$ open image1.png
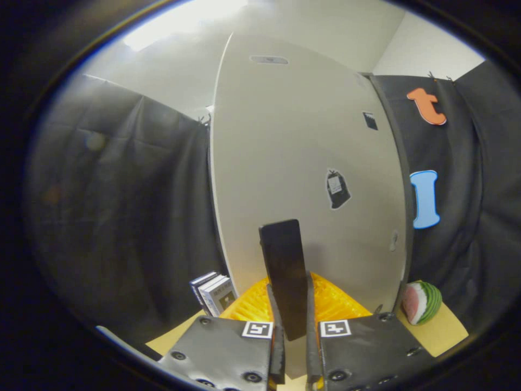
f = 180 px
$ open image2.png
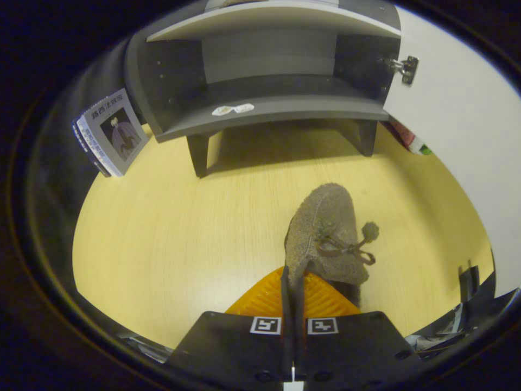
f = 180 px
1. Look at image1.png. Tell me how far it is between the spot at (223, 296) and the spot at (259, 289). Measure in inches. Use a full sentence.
In the real scene, the spot at (223, 296) and the spot at (259, 289) are separated by 23.9 inches, point to point.
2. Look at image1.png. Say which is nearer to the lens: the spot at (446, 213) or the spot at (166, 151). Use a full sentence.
Of the spot at (446, 213) and the spot at (166, 151), the one in front from the camera's view is the spot at (446, 213).
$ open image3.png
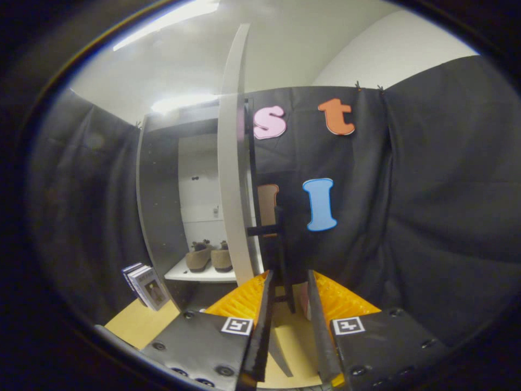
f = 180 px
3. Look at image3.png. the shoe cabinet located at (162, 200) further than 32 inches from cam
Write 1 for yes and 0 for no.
0
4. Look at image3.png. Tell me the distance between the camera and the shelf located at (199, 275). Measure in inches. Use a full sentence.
Seen from the camera, the shelf located at (199, 275) lies at a depth of 18.6 inches.
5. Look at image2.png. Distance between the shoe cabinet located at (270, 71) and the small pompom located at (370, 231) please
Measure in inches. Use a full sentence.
The vector from the shoe cabinet located at (270, 71) to the small pompom located at (370, 231) has a length of 19.6 inches.
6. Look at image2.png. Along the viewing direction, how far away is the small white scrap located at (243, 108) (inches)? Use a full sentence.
From where the picture was taken, the small white scrap located at (243, 108) is about 8.5 inches away.
